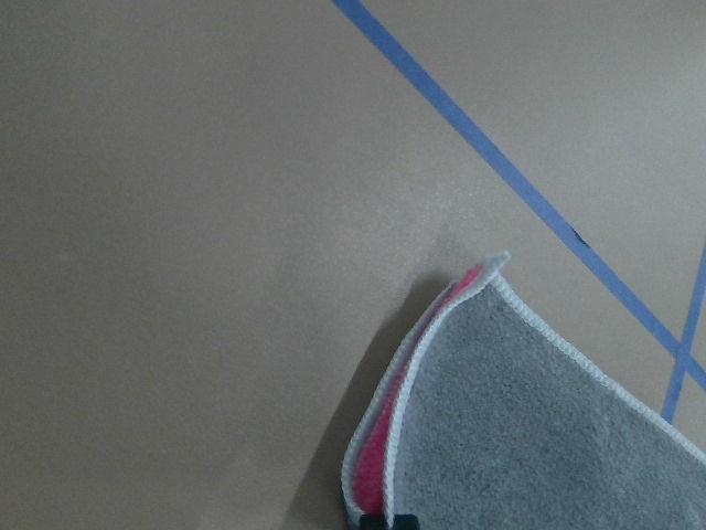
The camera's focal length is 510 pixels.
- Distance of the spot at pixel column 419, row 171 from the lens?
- Approximately 20.5 centimetres
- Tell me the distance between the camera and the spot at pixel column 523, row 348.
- Approximately 20.7 centimetres
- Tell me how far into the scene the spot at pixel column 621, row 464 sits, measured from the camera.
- Approximately 22.6 centimetres
